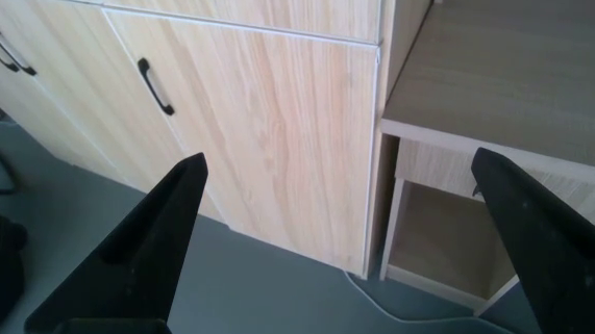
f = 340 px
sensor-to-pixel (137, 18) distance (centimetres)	52
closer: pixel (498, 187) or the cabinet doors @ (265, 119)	pixel (498, 187)
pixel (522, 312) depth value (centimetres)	93
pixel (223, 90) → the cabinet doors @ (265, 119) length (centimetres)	8
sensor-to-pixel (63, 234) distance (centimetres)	120
